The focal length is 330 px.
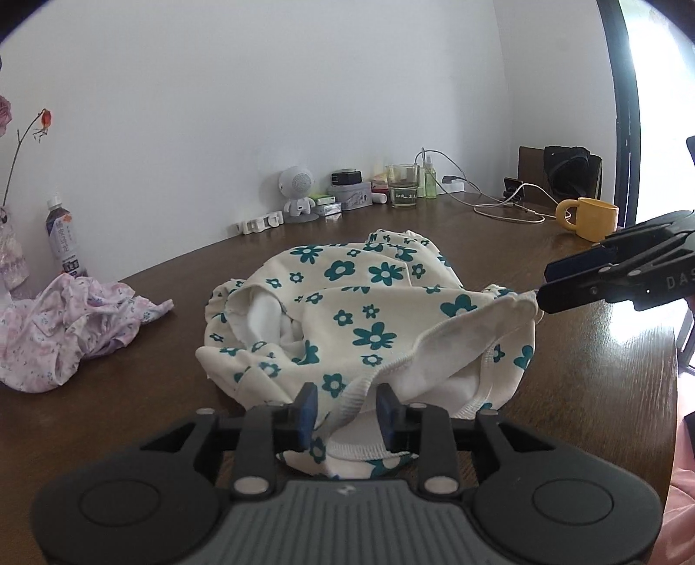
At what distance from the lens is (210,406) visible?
0.23 metres

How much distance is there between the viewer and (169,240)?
60.5cm

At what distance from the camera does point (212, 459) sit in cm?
7.9

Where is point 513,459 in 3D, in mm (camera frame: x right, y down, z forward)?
(40, 35, 64)

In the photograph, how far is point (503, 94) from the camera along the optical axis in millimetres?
1195

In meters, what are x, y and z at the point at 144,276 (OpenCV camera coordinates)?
(-0.392, -0.074, 0.536)

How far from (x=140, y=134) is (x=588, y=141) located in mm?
1731

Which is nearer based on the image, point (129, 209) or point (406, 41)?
point (129, 209)

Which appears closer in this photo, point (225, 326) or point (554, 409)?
point (554, 409)

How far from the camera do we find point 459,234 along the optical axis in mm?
548

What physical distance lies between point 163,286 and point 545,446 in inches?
21.24

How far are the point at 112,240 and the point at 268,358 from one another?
0.56 m

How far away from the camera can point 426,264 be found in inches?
12.08

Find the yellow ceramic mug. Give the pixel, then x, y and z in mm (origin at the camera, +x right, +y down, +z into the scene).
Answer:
[588, 217], at (483, -194, 490)

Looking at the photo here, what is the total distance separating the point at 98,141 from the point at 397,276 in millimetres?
630

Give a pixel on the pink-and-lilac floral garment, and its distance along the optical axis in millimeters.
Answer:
[73,321], 268 millimeters

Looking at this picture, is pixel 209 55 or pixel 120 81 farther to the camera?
pixel 209 55

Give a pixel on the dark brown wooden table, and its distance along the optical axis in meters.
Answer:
(586, 370), 0.215 meters

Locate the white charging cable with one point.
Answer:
[508,214]

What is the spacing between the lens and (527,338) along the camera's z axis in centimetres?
22.2

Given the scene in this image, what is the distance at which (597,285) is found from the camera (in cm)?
14.9
